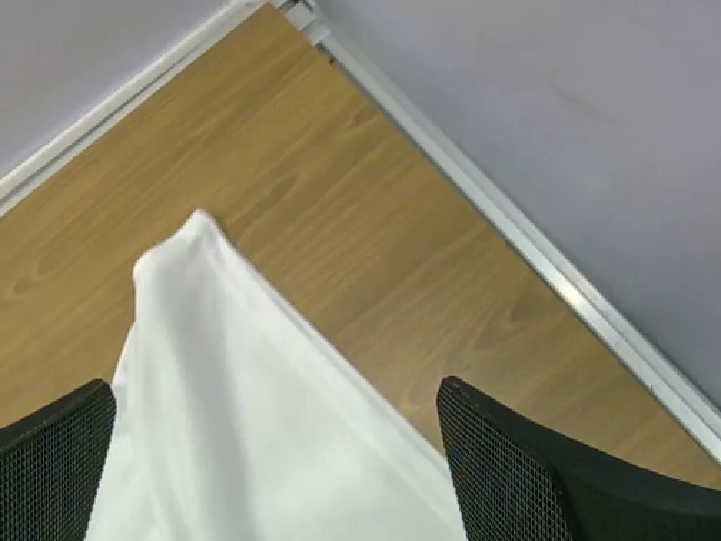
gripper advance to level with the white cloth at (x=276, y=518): 4.3 cm.
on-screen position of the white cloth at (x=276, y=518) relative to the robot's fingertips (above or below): Below.
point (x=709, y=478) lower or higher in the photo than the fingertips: Lower.
